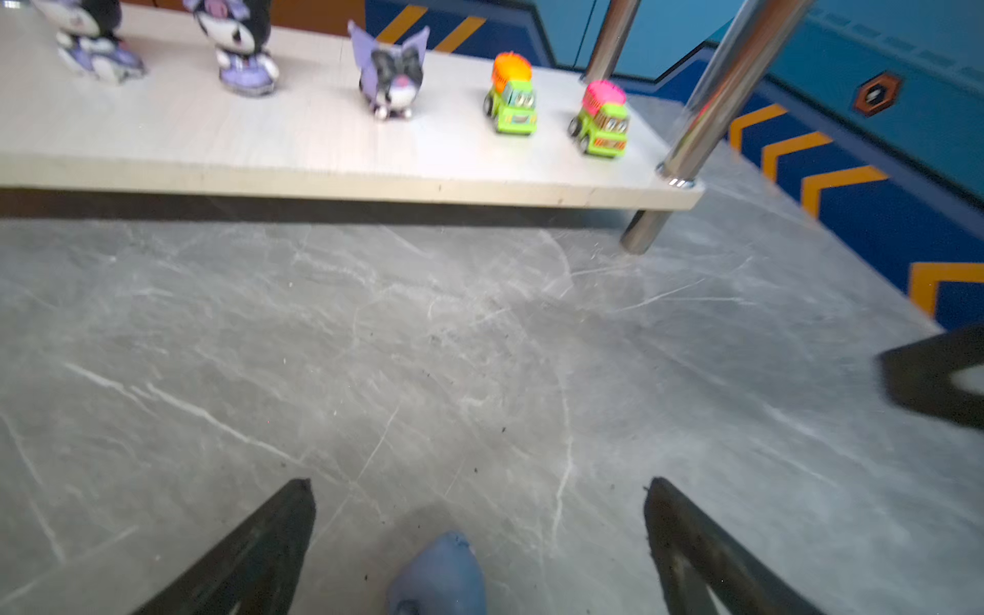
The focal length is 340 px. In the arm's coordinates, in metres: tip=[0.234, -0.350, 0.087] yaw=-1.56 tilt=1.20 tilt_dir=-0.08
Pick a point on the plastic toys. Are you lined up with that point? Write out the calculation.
Plastic toys: at (511, 103)
Spot straight below the gripper: (451, 532)
Gap right in the image ≈ 0.017 m
Gap up in the image ≈ 0.228 m
Image right, in the arm's axes = (cos(yaw), sin(yaw)) = (cos(-1.56), sin(-1.56)) = (0.011, -1.000)
Image up, in the arm's axes = (-sin(yaw), cos(yaw)) = (1.000, 0.011)
Move = gap right × image right + gap up × image up = 0.017 × (0.011, -1.000) + 0.228 × (1.000, 0.011) = (0.228, -0.014) m
Target = tip + move = (0.234, -0.350) + (0.228, -0.014) = (0.462, -0.364) m
Length of the move = √(0.228² + (-0.014)²) = 0.228 m
Lined up (within 0.02 m)? 0.228 ≥ 0.02, so no
